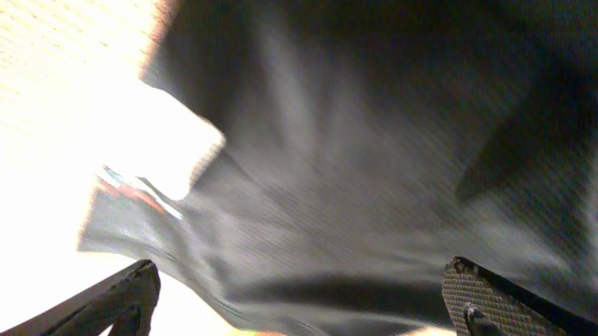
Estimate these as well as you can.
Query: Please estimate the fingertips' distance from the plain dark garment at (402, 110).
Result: It's 2.3 inches.
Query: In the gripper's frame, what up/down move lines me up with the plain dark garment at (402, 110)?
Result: The gripper should go 1.9 inches up.
